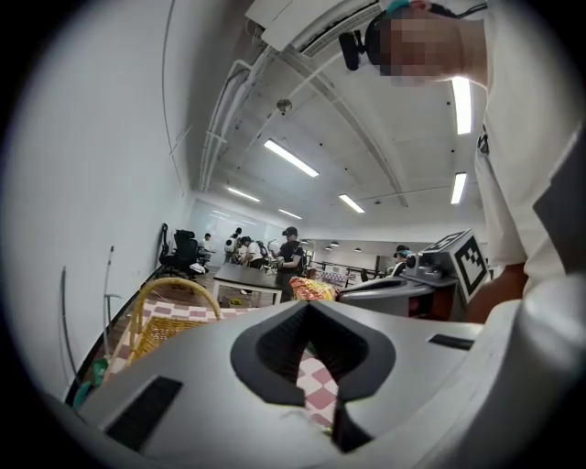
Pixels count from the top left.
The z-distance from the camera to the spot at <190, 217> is 4.10 metres.
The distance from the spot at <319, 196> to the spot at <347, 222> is 1.51 metres.
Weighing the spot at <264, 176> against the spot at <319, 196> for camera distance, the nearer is the spot at <264, 176>.
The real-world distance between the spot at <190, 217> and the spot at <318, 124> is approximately 4.87 metres.
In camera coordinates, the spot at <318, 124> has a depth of 2.23 metres.
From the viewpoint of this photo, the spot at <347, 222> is 5.26 metres away.
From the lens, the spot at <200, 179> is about 3.39 metres away.
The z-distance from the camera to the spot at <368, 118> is 1.76 metres.
